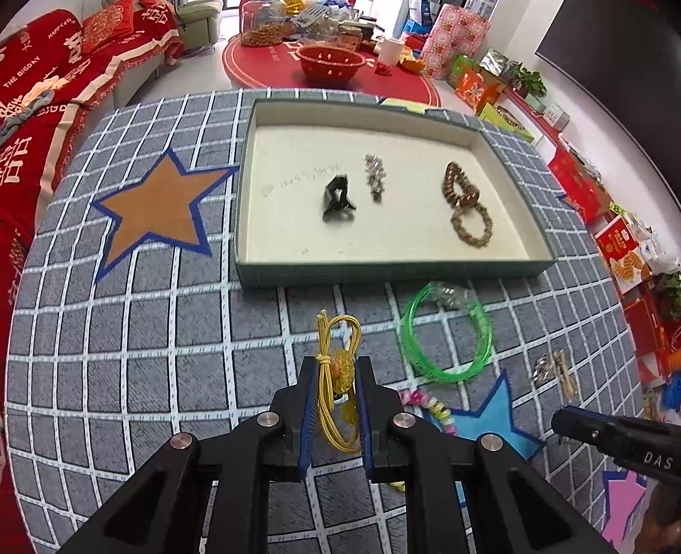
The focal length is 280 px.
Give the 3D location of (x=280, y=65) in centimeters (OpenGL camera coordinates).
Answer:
(-16.8, 60.6, -63.5)

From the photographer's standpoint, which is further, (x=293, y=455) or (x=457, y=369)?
(x=457, y=369)

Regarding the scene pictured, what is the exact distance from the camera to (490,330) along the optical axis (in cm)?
19.1

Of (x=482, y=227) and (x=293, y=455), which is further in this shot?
(x=482, y=227)

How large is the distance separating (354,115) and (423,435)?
0.315 metres

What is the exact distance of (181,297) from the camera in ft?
0.570

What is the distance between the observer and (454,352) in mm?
192

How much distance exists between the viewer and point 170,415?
0.136 m

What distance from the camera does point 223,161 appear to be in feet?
0.794

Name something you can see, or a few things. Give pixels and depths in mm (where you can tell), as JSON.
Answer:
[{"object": "black clip", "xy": [337, 198], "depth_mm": 216}, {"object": "sunflower", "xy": [340, 374], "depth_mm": 119}, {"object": "brown bracelet", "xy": [466, 208]}, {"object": "green-walled tray", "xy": [381, 272], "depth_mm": 189}]

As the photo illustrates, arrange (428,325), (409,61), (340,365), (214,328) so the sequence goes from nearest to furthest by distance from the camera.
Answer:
(340,365), (214,328), (428,325), (409,61)

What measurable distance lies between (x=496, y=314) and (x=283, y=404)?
201mm

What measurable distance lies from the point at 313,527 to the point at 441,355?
5.74 inches

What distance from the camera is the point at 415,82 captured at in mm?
724

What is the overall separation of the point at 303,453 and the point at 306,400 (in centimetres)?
2.1

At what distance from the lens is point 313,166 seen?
9.88 inches

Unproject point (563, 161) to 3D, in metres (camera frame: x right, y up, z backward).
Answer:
(1.232, 0.664, -1.120)

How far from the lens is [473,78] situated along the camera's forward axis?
1626 millimetres
